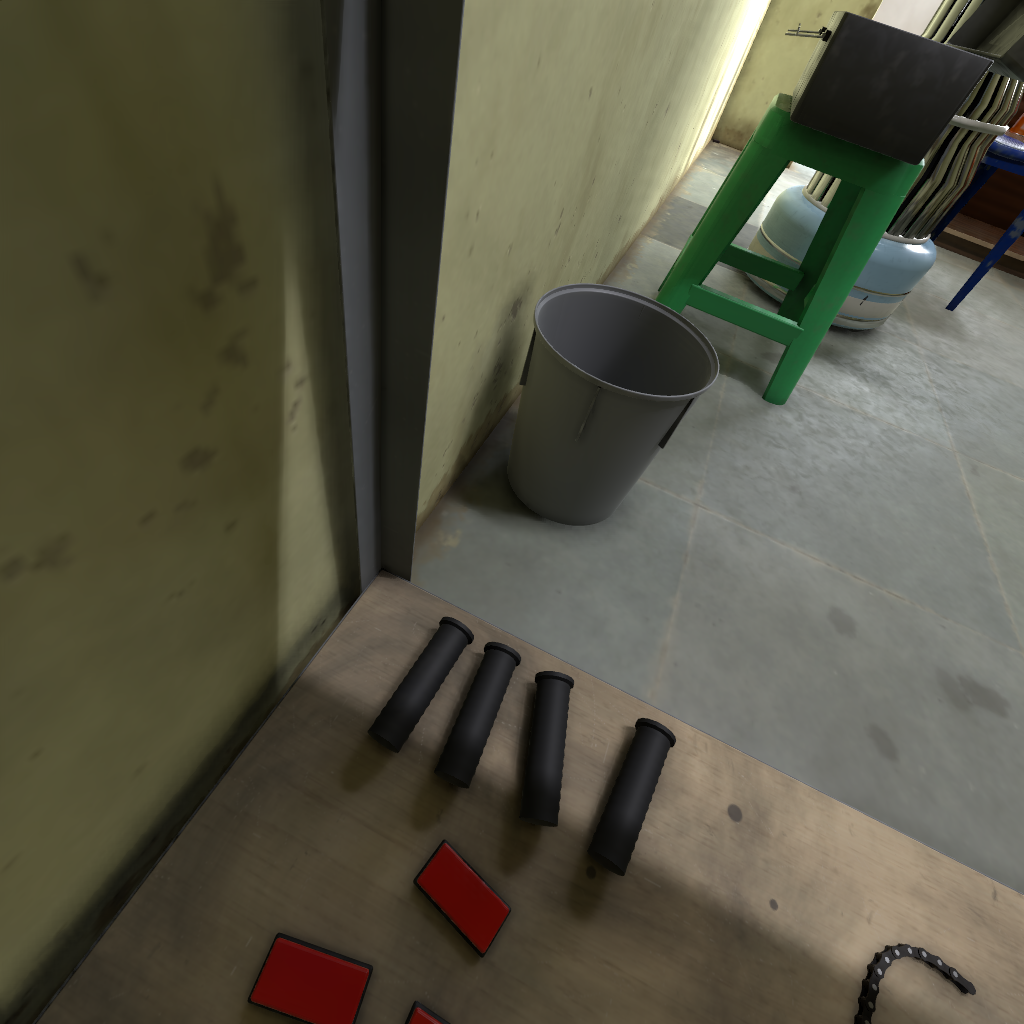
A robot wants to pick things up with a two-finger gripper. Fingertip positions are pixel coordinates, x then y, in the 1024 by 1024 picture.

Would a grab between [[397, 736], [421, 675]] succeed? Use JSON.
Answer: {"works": false, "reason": "too_narrow"}

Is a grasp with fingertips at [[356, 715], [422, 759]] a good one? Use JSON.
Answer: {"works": false, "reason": "off_balance"}

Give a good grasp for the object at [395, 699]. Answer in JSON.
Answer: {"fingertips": [[398, 671], [446, 700]]}

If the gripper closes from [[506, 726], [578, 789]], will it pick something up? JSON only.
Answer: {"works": true}

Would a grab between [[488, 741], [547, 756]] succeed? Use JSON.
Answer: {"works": false, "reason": "finger_hits_object"}

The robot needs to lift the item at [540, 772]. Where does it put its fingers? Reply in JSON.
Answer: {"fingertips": [[514, 742], [569, 753]]}

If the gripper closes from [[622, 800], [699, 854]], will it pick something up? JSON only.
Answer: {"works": false, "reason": "finger_hits_object"}

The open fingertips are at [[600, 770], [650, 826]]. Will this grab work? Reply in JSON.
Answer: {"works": true}

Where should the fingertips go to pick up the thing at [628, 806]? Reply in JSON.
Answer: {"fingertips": [[601, 775], [654, 811]]}

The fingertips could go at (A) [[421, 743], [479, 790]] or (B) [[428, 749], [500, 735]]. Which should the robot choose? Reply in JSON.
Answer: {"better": "B", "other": "off_balance"}

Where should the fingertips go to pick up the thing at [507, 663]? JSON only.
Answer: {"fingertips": [[450, 702], [503, 726]]}

